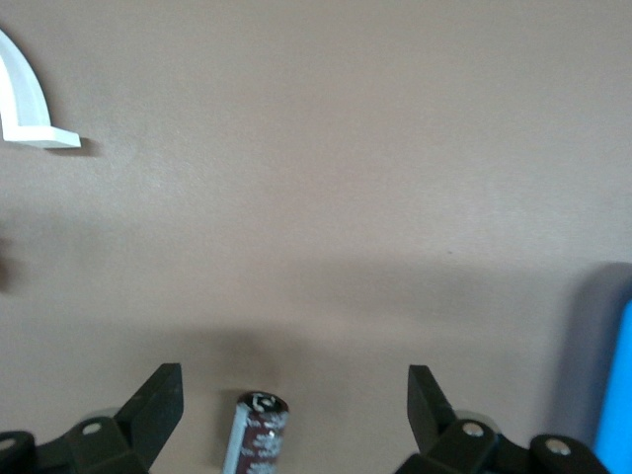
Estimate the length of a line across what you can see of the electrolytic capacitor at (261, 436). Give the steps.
Physical size ≈ 2.8 cm
Endpoints: (232, 430), (282, 441)
Apparent size = sqrt((282 - 232)^2 + (441 - 430)^2) = 51 px
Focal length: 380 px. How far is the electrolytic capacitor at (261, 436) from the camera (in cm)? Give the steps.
Depth = focal length * physical size / apparent size = 380 * 2.8 / 51 = 20.9 cm
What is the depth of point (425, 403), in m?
0.125
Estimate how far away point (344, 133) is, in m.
0.231
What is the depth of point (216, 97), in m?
0.224
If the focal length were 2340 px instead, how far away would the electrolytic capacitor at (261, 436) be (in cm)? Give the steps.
Depth = focal length * physical size / apparent size = 2340 * 2.8 / 51 = 128.5 cm
